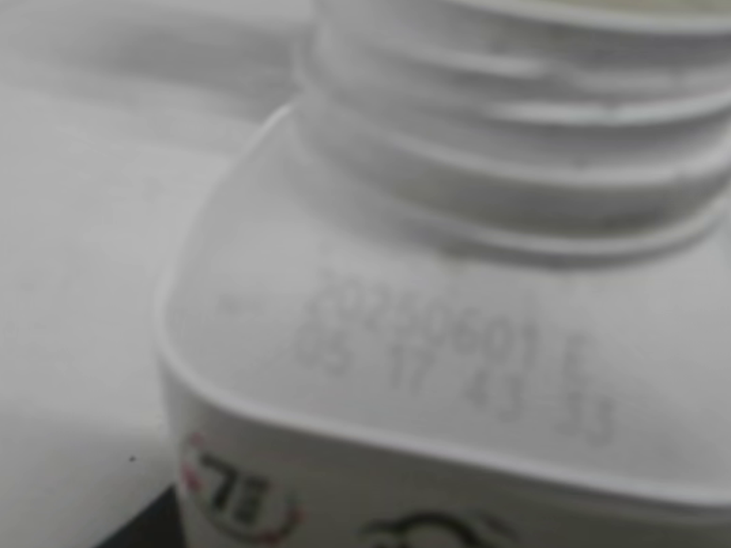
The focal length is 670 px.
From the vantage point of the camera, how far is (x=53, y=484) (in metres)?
0.147

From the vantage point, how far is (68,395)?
16.4 cm

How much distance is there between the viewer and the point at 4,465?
0.489 feet

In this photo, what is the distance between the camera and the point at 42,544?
0.138m

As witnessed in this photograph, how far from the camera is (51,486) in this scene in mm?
147

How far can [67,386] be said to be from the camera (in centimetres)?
16.5

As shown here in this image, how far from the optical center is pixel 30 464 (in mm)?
150

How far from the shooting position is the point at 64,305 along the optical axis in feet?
0.599

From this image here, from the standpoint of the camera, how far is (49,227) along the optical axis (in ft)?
0.658
